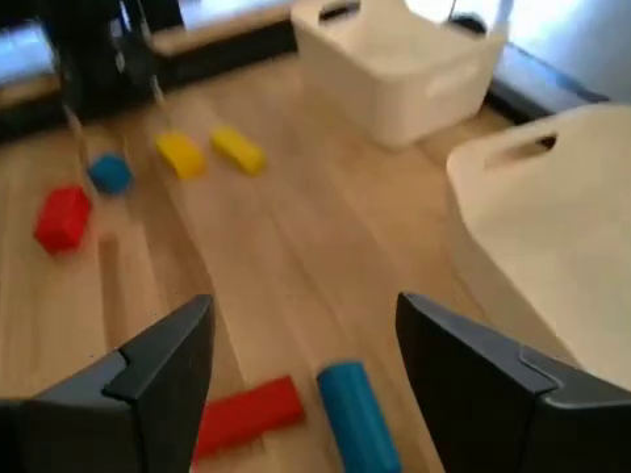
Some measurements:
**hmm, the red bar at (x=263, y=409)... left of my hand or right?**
left

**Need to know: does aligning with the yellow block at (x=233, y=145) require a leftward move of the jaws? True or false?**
true

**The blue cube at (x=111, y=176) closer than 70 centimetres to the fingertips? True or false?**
true

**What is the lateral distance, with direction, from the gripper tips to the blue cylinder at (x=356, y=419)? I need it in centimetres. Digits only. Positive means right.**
3.6

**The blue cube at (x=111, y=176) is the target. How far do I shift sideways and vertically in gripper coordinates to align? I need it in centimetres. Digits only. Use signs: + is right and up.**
-16.6, -3.5

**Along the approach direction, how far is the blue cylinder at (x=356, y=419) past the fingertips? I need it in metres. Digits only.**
0.086

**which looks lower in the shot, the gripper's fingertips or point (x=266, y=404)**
point (x=266, y=404)

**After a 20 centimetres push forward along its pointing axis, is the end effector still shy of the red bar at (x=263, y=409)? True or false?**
false

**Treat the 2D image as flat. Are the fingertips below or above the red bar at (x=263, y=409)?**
above

